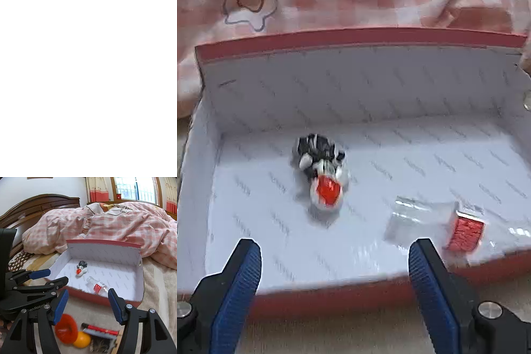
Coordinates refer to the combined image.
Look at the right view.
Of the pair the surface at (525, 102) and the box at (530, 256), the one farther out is the surface at (525, 102).
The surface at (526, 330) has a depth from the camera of 6.9 centimetres.
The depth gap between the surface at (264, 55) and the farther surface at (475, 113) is 8.5 centimetres.
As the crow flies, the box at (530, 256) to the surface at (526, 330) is 12.4 centimetres.
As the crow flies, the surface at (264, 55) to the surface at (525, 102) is 23.1 centimetres.
